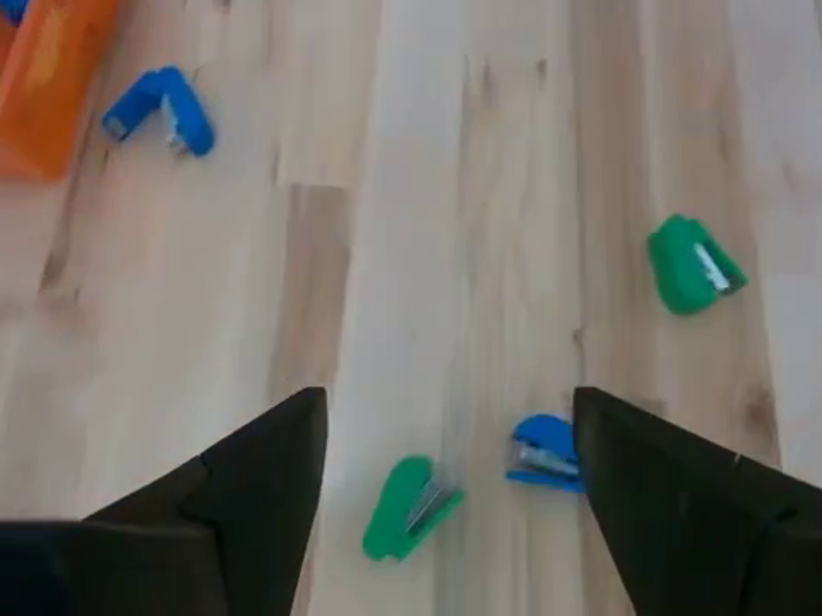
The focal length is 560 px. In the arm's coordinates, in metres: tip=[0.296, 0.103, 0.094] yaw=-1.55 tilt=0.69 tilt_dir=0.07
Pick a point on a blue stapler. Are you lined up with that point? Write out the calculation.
Blue stapler: at (545, 464)
Going straight down, the gripper lands at: (441, 456)
Error right in the picture ≈ 0.037 m
Error up in the picture ≈ -0.004 m
Picture right, in the arm's axes = (cos(yaw), sin(yaw)) = (cos(-1.55), sin(-1.55)) = (0.021, -1.000)
Picture up, in the arm's axes = (-sin(yaw), cos(yaw)) = (1.000, 0.021)
Move = error right · picture right + error up · picture up = 0.037 · (0.021, -1.000) + (-0.004) · (1.000, 0.021) = (-0.003, -0.037) m
Goal = tip + move = (0.296, 0.103) + (-0.003, -0.037) = (0.293, 0.066) m
Length of the move = √((-0.003)² + (-0.037)²) = 0.037 m
Lined up (within 0.02 m)? 0.037 ≥ 0.02, so no
